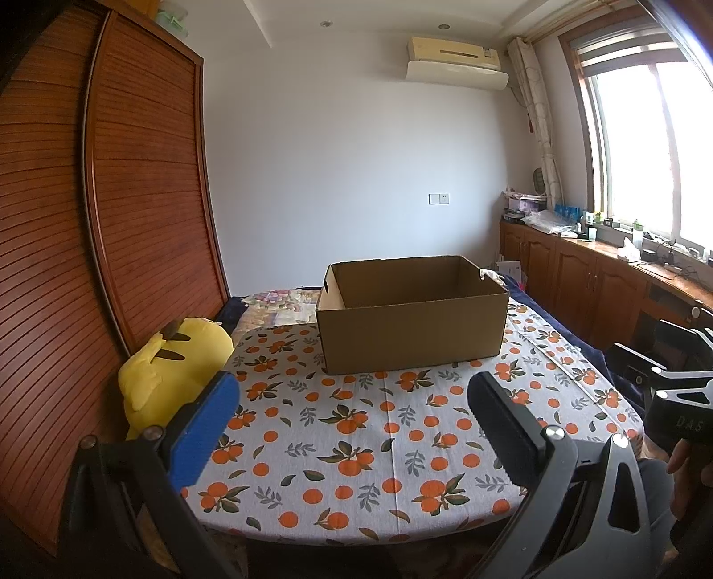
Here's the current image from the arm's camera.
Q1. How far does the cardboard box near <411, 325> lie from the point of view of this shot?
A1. About 1.3 ft.

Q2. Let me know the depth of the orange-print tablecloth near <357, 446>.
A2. About 1.0 ft.

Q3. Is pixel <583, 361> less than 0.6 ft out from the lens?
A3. No.

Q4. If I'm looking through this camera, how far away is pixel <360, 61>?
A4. About 5.3 ft.

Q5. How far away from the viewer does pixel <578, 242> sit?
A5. About 4.1 ft.

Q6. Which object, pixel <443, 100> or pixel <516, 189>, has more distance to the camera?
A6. Pixel <516, 189>.

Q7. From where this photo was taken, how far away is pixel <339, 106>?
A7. About 5.8 ft.

